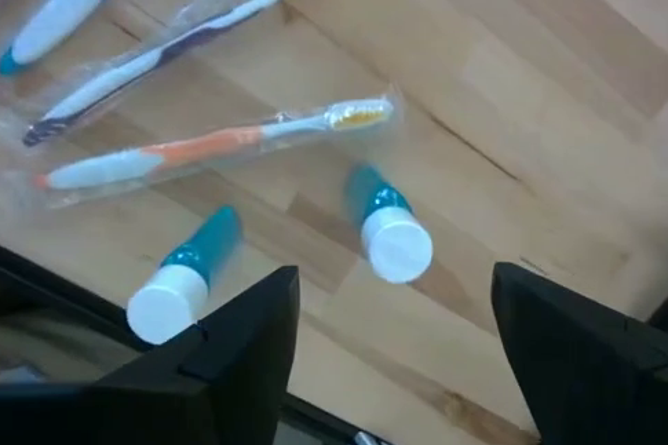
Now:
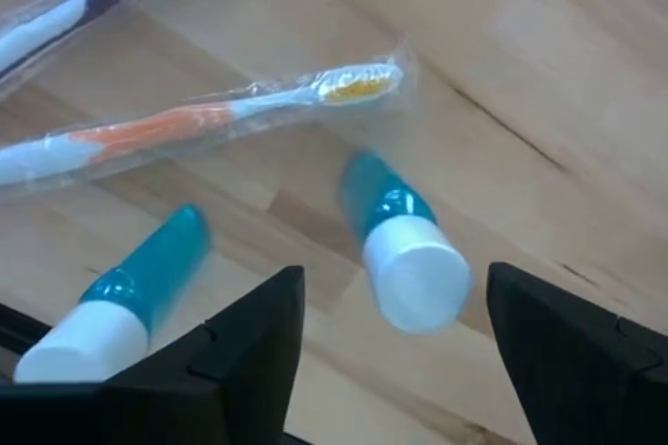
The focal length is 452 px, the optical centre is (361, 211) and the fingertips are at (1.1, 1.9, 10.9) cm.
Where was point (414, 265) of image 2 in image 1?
[393, 238]
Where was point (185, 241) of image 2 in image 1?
[224, 233]
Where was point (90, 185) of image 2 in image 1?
[150, 189]
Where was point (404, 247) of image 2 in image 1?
[387, 225]
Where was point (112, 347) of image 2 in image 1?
[192, 297]
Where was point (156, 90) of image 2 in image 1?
[206, 117]
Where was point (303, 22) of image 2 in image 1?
[318, 69]
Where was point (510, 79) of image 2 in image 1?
[475, 111]
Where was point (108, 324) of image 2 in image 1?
[187, 279]
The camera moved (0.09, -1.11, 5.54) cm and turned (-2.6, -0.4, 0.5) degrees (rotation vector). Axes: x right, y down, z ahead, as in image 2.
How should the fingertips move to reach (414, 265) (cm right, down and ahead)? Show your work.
In image 1: (393, 238)
Lens distortion: small
With the camera's turn undone = (393, 238) rotated by (2.6, 0.4, -0.5) degrees = (396, 217)
Shift in y = 217 - 265 = -48 px
Pixels from centre = 217 - 211 = 6 px
Depth = (focal length * move down - pixels from centre * move ahead) / shift = (452 * (-1.11) - 6 * 5.54) / (-48) = (-501.72 - 33.24) / (-48) = -534.96 / (-48) = 11.1 cm
Right of the camera = (x - centre x) * depth / focal length = (414 - 361) * 11.1 / 452 = 1.3 cm
Down from the camera = (y - centre y) * depth / focal length = (265 - 211) * 11.1 / 452 = 1.3 cm
Offset = (right, down, depth) - fingertips = (1.3, 1.3, 11.1) - (1.1, 1.9, 10.9) = (0.2, -0.6, 0.2) cm
Is that point where the fingertips would close? yes
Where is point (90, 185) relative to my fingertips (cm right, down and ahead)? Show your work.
In image 1: (150, 189)
Lens distortion: small
With the camera's turn undone = (150, 189) rotated by (2.6, 0.4, -0.5) degrees = (153, 170)
Shift in x = 153 - 90 = 63 px
Pixels from centre = 153 - 361 = -208 px
Depth = (focal length * move right - pixels from centre * move ahead) / shift = (452 * 0.09 - (-208) * 5.54) / 63 = (40.68 - (-1152.32)) / 63 = 1193 / 63 = 18.9 cm
Right of the camera ~ -11.5 cm
Down from the camera ~ -1.1 cm
Offset = (right, down, depth) - fingertips = (-11.5, -1.1, 18.9) - (1.1, 1.9, 10.9) = (-12.6, -3.0, 8.0) cm
Is that point where the fingertips would close? no
